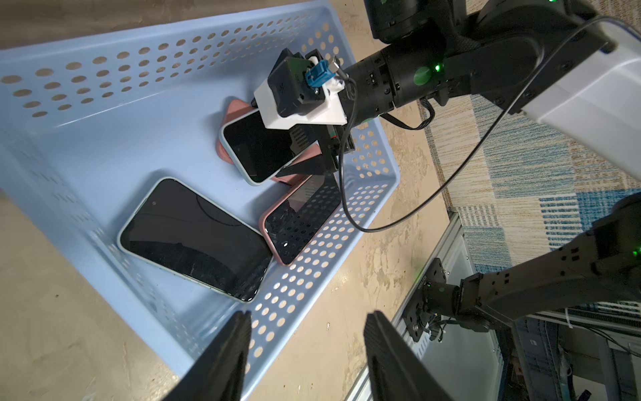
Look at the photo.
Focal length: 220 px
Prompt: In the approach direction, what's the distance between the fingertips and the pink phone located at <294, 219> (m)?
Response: Approx. 0.184 m.

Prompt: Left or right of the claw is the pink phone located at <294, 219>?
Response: I'd say left.

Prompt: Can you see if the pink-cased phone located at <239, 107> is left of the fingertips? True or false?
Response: true

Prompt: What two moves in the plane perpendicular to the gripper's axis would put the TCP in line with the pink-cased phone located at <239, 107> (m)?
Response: It's 0.086 m left and 0.053 m up.

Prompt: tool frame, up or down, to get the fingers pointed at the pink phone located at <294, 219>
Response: The gripper should go down.

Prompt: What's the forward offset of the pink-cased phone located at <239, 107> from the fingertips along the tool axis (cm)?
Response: Roughly 22.4 cm ahead of the tips.

